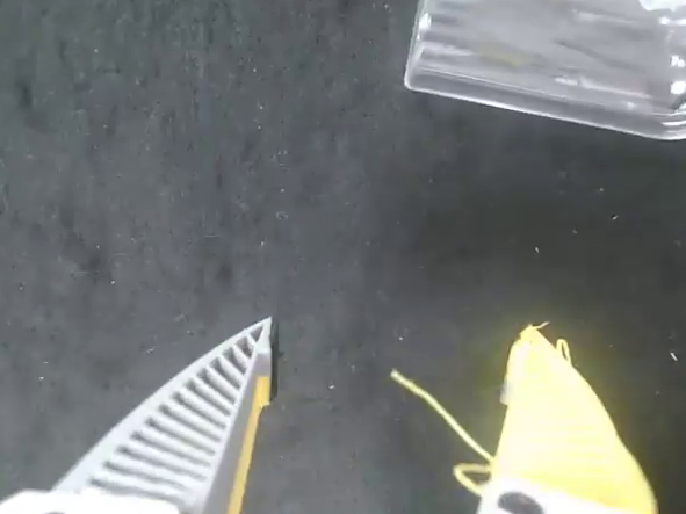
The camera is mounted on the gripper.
**Question:** Could you tell me how far apart the spot at pixel 478,224 and the spot at pixel 441,274 really are? In centimeters, please. Reply in plain English.
**Answer:** Straight-line distance, the spot at pixel 478,224 to the spot at pixel 441,274: 2.1 centimetres.

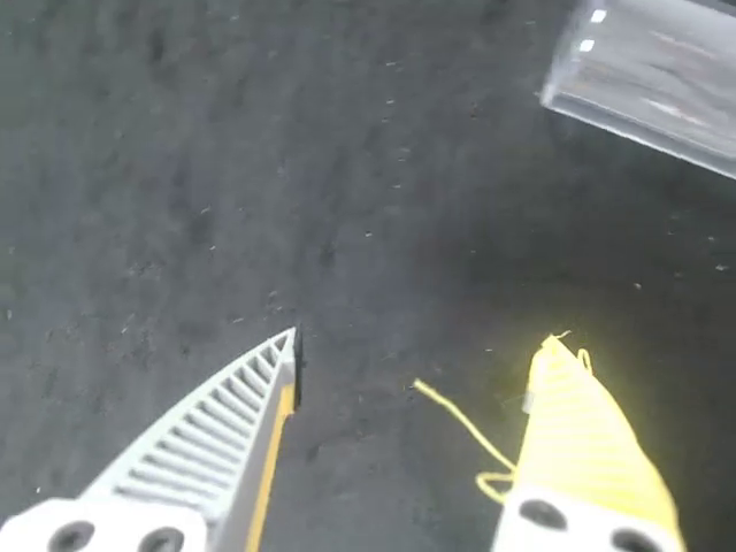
**Question:** Could you tell me how far apart the spot at pixel 35,353 and the spot at pixel 497,219 really are? In centimeters, please. Reply in plain English.
**Answer:** Straight-line distance, the spot at pixel 35,353 to the spot at pixel 497,219: 18.3 centimetres.

